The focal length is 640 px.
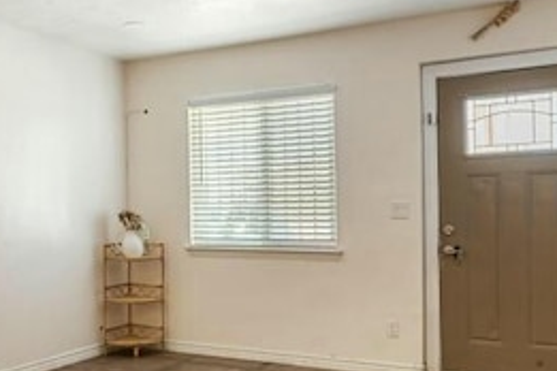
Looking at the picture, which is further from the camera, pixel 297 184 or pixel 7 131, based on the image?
pixel 297 184

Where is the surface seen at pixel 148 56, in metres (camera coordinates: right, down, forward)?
(-1.17, -1.14, 5.62)

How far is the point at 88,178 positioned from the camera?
17.2 ft

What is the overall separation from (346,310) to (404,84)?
5.63 feet

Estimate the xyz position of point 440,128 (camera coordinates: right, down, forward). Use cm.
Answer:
(111, -39, 482)

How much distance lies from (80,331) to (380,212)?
2.58 meters

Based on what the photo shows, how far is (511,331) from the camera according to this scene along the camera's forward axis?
15.1ft

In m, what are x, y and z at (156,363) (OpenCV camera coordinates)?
(-1.00, 1.45, 5.06)

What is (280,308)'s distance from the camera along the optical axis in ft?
17.0

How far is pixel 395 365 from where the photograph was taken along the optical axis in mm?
4807

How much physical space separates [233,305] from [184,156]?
4.43 feet

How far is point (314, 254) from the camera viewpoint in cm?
508

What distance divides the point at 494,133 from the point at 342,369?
2.01 meters

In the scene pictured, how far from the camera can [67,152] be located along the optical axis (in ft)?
16.4

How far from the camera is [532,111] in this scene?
181 inches

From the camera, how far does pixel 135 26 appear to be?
15.4ft

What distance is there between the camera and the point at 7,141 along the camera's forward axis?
4.41m

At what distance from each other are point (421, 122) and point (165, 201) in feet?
7.27

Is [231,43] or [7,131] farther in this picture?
[231,43]

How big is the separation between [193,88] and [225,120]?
400 mm
